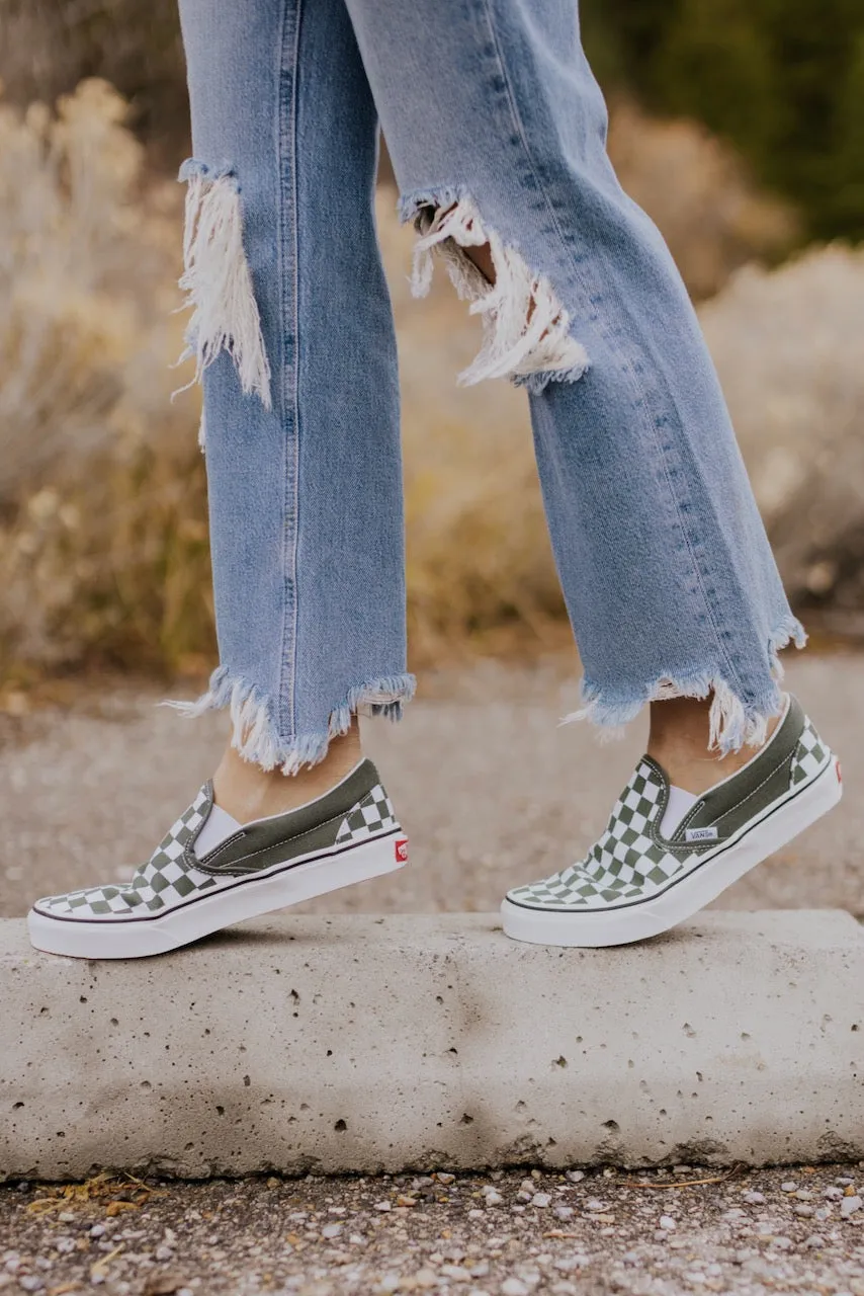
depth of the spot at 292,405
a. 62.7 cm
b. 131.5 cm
b
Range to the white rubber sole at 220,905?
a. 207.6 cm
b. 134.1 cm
b
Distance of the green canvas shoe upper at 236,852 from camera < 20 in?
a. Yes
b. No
b
